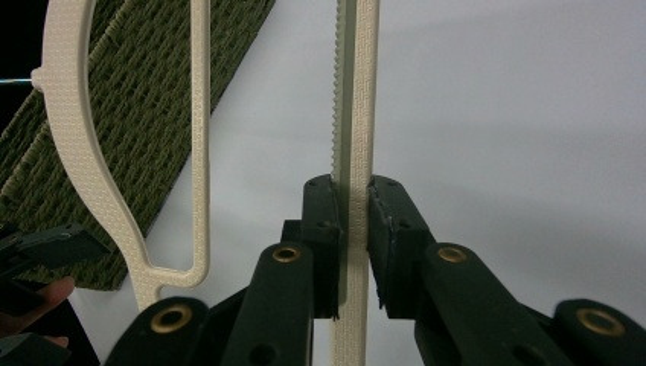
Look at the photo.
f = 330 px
which nearer the spot at (500, 212) vs the spot at (238, 165): the spot at (500, 212)
farther from camera (the spot at (118, 192) vs the spot at (450, 258)): the spot at (118, 192)
foreground pick, the spot at (340, 144) vs the spot at (273, 174): the spot at (340, 144)
the spot at (72, 218) depth estimate: 0.291 meters
